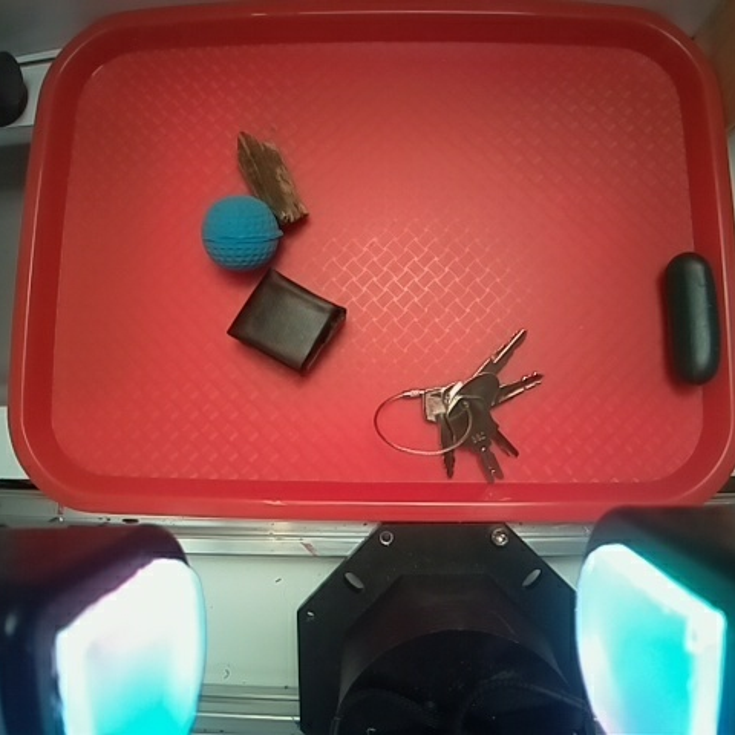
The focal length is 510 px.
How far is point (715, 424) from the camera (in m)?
0.28
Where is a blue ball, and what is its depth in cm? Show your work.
Location: (239, 230)
Opposite edges: (223, 200), (257, 267)
Size in the image = √((257 - 223)² + (267 - 200)²) = 75 px
True size ≈ 4.0 cm
Distance from the camera = focal length × true size / size in the image = 510 × 4.0 / 75 = 27.2 cm
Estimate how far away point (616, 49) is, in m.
0.30
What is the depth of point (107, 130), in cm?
30.9
